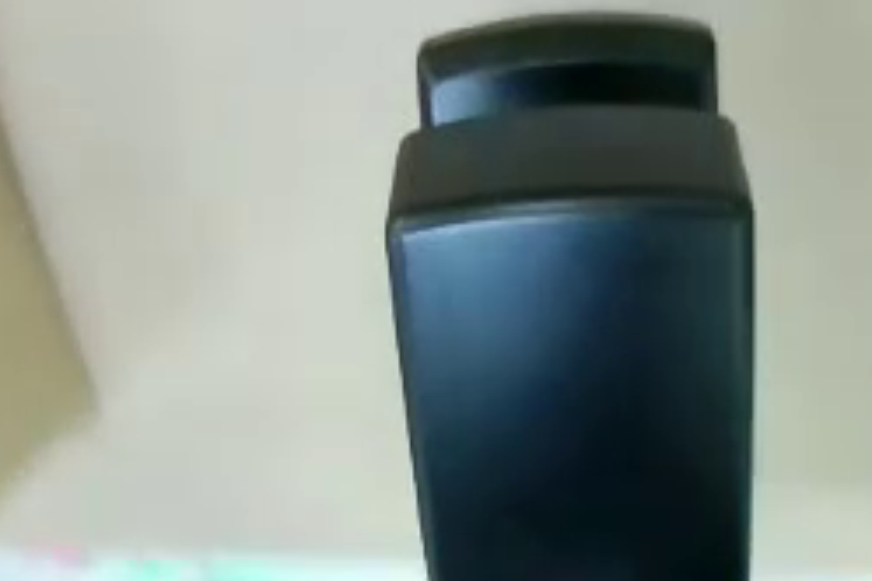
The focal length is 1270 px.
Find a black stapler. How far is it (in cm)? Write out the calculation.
Pixel: (572, 435)
Edge pixels: (421, 528), (751, 528)
Span in the image = 751 - 421 = 330 px
Physical span ~ 2.8 cm
Distance = focal length * physical span / span in the image = 1270 * 2.8 / 330 = 10.8 cm
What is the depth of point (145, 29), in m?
0.266
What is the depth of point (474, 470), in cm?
10.5
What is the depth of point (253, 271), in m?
0.292
